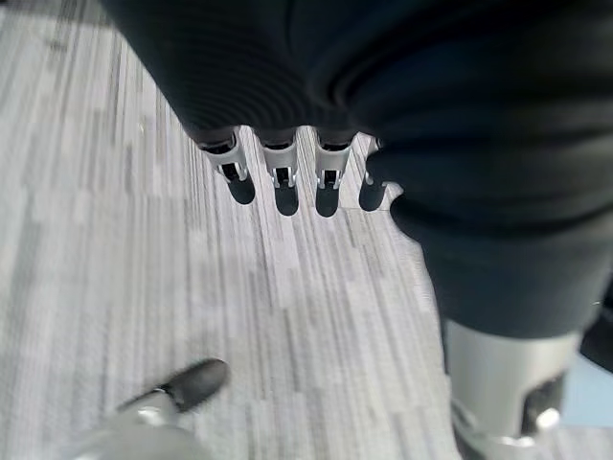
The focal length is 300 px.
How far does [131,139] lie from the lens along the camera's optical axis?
26.00 inches

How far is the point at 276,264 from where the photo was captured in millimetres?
696

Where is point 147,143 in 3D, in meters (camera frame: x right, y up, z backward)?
(-0.372, 0.232, -0.672)

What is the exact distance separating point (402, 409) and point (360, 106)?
777 millimetres

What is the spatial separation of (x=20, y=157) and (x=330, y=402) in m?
0.766

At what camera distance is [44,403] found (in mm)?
451

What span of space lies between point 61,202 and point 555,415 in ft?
2.397

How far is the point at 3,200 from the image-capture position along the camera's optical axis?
52.1cm

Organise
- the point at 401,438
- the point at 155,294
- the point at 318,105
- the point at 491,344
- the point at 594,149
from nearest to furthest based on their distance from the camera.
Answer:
the point at 594,149 < the point at 318,105 < the point at 491,344 < the point at 155,294 < the point at 401,438

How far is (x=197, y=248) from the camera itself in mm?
633

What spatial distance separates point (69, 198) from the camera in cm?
56.7

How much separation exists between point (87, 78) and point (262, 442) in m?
0.850

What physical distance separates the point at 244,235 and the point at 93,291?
29.8cm

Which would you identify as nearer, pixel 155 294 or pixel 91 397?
pixel 91 397

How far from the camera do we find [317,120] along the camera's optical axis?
0.076 m

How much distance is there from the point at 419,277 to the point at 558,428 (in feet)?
1.486

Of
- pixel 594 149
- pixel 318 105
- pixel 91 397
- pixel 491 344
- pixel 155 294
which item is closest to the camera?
pixel 594 149

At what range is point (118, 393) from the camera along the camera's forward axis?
0.493 metres

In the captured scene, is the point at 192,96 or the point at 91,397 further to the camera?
the point at 91,397

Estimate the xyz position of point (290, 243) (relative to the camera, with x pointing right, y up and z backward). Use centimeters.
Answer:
(-5.7, 0.8, -73.3)

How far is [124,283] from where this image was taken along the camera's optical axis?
0.555 m

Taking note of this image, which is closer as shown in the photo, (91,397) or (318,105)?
(318,105)

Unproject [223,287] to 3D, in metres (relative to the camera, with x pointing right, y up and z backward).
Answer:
(-0.188, -0.083, -0.626)
